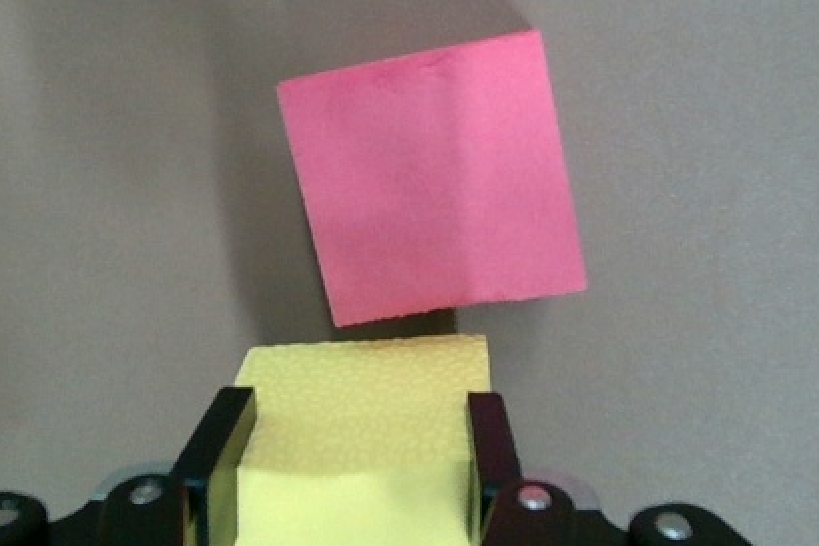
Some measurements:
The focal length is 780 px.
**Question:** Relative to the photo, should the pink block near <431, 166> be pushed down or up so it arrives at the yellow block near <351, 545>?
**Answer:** Down

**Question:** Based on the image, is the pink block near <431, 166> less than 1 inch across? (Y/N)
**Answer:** N

